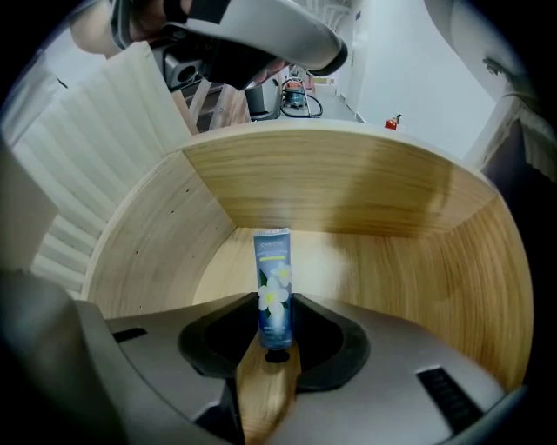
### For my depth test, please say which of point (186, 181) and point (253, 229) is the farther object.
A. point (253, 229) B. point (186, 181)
A

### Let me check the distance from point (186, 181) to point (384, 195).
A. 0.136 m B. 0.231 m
A

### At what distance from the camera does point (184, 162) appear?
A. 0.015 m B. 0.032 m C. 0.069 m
C

